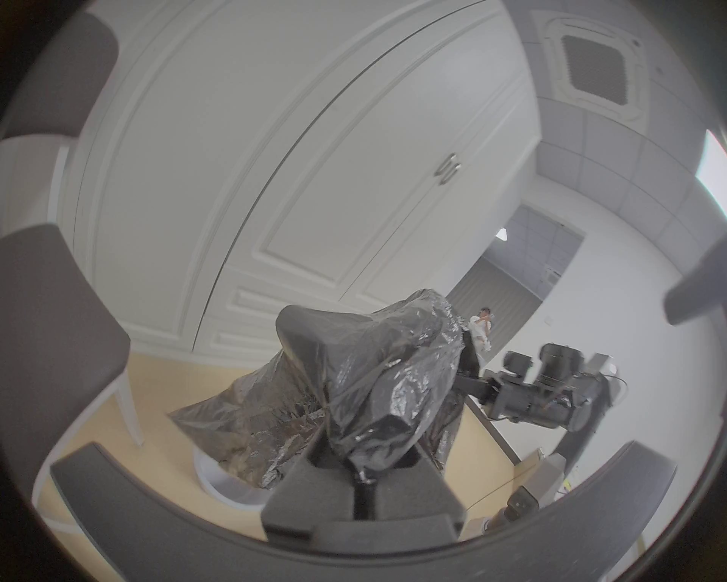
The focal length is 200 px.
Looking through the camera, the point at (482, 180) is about 666 mm away.
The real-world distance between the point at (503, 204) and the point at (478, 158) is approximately 1801 mm.
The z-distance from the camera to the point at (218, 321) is 503 mm.
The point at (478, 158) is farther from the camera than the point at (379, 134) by 179 mm.
